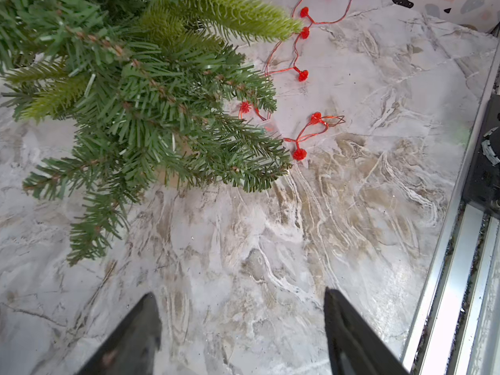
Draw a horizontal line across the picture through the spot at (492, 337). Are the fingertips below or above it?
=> above
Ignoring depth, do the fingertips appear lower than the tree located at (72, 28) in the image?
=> yes
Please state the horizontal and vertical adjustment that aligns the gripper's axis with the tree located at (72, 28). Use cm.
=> left 8.6, up 7.9
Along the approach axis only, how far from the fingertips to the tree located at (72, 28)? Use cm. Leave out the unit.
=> 8.5
